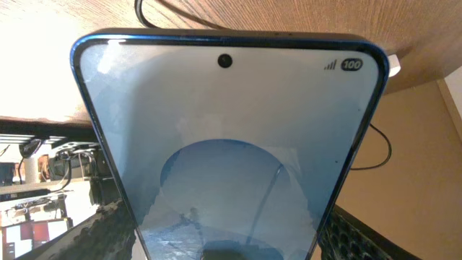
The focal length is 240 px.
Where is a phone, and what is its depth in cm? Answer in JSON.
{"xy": [232, 110], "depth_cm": 6.4}
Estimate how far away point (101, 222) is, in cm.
7.4
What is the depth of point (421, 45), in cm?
39.3
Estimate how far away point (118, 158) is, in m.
0.075
